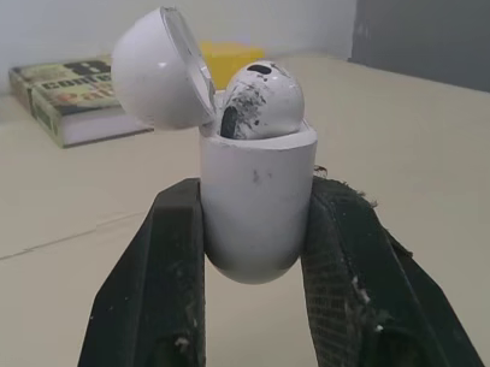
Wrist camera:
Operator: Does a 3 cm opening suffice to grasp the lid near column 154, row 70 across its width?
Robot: Yep
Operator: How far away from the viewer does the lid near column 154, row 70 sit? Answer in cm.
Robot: I'd estimate 7.2 cm.
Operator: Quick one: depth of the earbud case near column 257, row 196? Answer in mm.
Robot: Roughly 77 mm.
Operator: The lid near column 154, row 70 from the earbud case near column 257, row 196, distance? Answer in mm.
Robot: Estimated: 26 mm.
